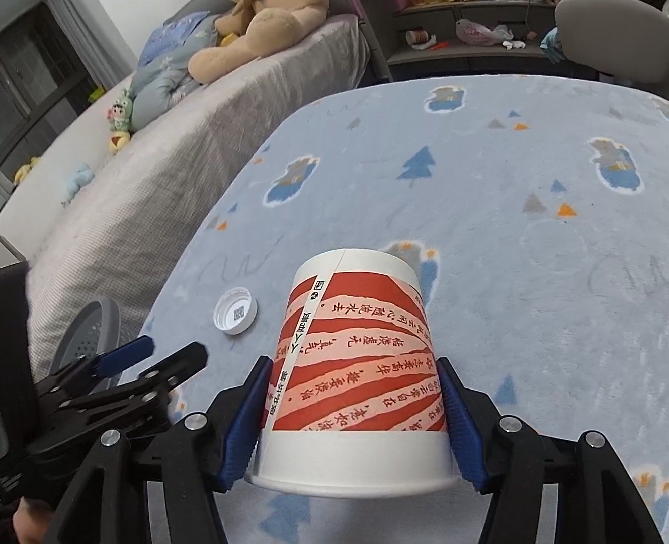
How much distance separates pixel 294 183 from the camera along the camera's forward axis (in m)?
0.339

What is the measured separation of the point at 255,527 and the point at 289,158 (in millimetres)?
392

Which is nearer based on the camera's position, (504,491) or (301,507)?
(504,491)

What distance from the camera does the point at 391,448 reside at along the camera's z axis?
0.221 ft

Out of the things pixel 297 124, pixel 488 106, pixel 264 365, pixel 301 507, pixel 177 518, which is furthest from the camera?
pixel 297 124

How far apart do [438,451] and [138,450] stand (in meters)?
0.085

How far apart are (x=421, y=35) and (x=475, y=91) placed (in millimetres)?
1014

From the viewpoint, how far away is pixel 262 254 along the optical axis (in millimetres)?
285

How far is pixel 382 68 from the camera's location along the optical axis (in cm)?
123.2

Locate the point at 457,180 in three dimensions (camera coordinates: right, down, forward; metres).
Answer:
(0.105, -0.080, 0.244)

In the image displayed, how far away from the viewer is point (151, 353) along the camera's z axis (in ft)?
0.730

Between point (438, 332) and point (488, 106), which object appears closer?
point (438, 332)

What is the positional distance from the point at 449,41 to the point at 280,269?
125.0 cm

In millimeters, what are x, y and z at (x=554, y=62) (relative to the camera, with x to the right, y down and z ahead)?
(671, -675, 611)

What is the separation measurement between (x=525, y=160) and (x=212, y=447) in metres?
0.298

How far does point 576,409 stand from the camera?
0.370 ft

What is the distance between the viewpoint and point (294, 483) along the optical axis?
63 millimetres

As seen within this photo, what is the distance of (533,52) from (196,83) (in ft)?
5.090

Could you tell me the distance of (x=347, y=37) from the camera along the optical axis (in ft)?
3.418

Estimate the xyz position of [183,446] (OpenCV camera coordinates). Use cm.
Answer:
(-3.8, 4.2, 6.1)

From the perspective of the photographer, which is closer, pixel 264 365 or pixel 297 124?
pixel 264 365

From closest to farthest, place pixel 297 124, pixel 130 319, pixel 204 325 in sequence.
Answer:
pixel 204 325, pixel 297 124, pixel 130 319

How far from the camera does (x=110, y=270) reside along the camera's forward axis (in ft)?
1.551
